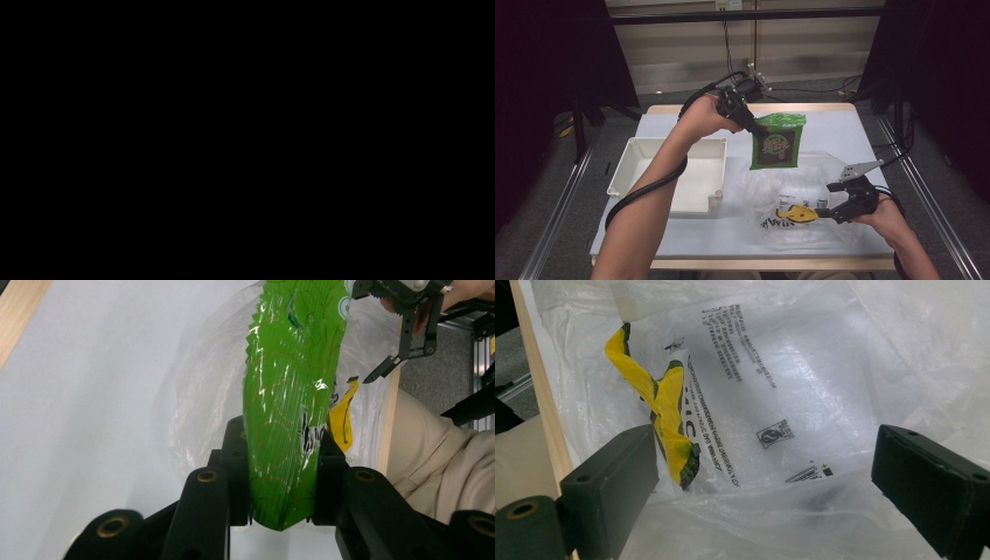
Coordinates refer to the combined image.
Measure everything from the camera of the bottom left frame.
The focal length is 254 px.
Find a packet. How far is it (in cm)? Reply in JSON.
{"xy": [288, 402], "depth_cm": 7.9}
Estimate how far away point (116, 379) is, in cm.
32.8
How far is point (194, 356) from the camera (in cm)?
35.1
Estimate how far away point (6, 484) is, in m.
0.285
